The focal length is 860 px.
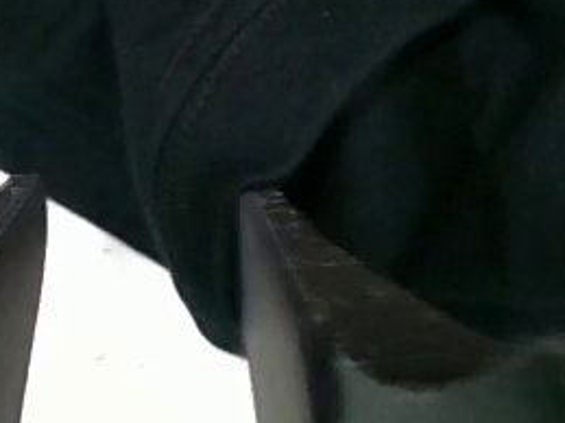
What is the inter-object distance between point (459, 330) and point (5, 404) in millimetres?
65

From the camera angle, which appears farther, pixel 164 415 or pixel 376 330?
pixel 164 415

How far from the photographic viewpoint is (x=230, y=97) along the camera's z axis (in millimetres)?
143

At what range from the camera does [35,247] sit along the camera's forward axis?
0.467ft

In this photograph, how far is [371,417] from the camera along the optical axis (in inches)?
2.11

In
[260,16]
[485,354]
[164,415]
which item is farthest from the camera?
[164,415]

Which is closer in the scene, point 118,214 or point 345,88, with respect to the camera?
point 345,88

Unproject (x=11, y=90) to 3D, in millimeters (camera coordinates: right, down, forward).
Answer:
(-53, -24, 163)

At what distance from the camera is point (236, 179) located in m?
0.15

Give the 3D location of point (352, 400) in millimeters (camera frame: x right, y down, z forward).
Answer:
(4, 12, 59)

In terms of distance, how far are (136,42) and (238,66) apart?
2.1 cm

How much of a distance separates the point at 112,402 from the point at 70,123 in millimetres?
75

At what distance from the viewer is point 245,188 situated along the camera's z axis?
0.14 metres

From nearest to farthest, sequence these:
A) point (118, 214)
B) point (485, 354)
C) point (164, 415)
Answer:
point (485, 354)
point (118, 214)
point (164, 415)

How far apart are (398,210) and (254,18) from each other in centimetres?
4.4

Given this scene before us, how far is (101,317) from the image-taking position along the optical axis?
7.98 inches

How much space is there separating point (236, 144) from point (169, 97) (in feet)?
0.05

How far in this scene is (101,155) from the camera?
0.17m

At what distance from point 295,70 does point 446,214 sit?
38mm

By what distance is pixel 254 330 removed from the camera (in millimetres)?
118

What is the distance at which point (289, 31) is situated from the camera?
0.462 feet

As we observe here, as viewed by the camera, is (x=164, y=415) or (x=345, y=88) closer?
(x=345, y=88)

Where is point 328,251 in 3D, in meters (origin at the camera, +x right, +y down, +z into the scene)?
(0.005, 0.005, 0.107)
